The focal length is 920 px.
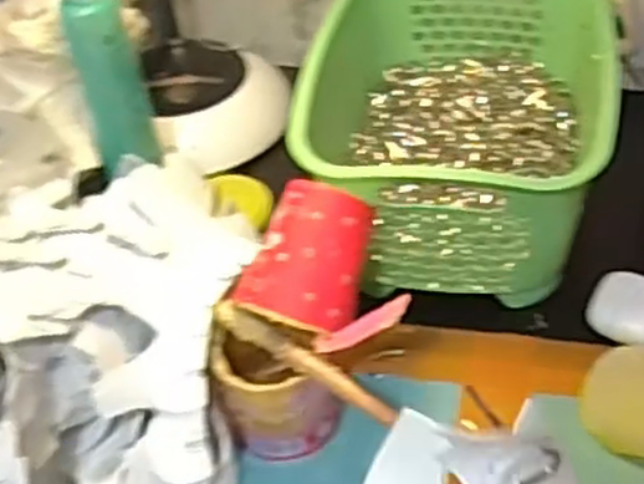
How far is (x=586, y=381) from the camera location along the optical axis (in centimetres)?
52.7

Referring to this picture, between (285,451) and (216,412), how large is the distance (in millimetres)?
50

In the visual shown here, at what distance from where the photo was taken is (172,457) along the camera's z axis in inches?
18.90

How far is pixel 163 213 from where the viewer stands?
553mm

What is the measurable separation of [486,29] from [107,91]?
290mm

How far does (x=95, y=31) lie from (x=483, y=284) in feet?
0.918

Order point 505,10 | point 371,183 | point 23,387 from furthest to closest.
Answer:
point 505,10, point 371,183, point 23,387

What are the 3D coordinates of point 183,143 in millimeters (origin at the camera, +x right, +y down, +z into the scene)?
(-101, -73, 698)

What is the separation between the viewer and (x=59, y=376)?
1.649 ft

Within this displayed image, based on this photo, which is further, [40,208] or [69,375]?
[40,208]

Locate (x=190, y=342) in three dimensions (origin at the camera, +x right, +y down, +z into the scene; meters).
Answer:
(-0.067, 0.052, 0.492)

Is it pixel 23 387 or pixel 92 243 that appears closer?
pixel 23 387

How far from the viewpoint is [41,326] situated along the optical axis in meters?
0.472

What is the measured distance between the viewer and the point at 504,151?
622mm

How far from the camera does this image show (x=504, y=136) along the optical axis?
2.076 ft

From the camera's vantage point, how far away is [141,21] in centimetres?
65.1

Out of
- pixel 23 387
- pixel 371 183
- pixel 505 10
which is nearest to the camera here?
pixel 23 387

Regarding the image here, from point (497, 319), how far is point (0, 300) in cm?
28.9

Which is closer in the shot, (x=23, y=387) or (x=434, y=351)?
(x=23, y=387)

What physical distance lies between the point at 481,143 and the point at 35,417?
326mm

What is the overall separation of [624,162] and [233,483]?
395mm

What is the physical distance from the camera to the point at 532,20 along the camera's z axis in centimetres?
68.6

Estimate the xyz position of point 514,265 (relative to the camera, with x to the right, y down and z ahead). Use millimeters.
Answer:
(117, 15, 555)
